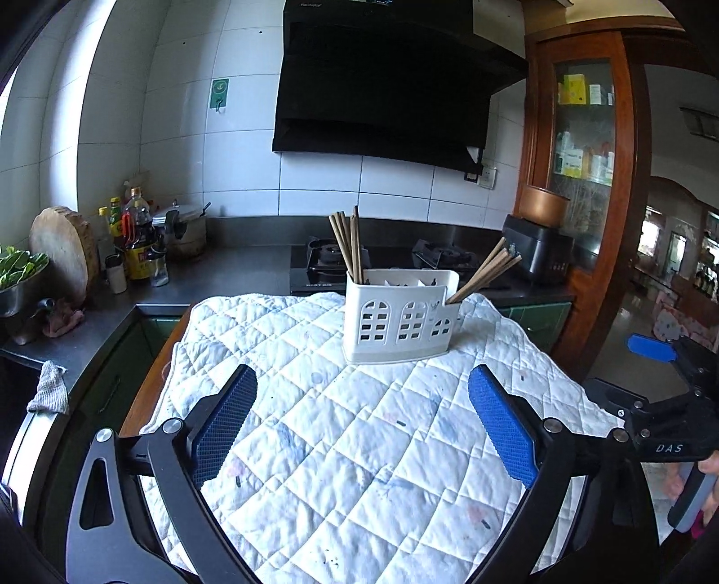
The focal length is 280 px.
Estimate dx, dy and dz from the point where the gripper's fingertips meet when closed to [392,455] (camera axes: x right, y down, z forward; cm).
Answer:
(3.7, 16.3, 15.9)

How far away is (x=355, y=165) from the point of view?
1.05 meters

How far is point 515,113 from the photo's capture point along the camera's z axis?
105.9cm

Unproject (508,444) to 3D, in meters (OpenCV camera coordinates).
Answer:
(0.047, 0.050, 0.071)

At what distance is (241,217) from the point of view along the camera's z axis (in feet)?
3.31

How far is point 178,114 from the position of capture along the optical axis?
0.77 meters

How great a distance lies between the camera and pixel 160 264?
2.165 feet

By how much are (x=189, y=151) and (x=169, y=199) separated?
217 mm

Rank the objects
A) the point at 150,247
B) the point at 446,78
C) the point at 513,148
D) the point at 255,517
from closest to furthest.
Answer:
the point at 255,517, the point at 150,247, the point at 446,78, the point at 513,148

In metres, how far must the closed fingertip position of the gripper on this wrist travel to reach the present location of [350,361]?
0.33

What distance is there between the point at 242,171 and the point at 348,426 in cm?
101.4

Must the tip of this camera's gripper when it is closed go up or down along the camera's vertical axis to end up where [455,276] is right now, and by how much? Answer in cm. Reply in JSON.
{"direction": "up", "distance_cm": 5.9}

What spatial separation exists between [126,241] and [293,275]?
22.12 inches

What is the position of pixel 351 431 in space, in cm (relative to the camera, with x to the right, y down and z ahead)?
(-1.4, 17.8, 31.8)

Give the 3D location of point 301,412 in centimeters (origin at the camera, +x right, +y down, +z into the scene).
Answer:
(-8.1, 16.2, 33.8)

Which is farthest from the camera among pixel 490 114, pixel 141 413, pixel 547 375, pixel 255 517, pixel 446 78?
pixel 490 114

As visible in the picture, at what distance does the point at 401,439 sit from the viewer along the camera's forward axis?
0.31m

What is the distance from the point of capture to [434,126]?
3.136 ft

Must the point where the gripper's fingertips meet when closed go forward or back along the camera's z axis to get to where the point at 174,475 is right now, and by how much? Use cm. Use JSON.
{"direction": "back", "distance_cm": 8.5}

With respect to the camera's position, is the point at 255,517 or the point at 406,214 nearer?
the point at 255,517

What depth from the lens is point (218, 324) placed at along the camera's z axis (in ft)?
1.64

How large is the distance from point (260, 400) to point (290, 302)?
29.7 centimetres

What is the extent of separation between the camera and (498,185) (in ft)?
3.99

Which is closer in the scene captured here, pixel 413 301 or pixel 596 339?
pixel 413 301

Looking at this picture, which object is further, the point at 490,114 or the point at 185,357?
the point at 490,114

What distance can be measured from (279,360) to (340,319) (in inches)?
6.77

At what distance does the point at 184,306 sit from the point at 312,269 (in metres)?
0.41
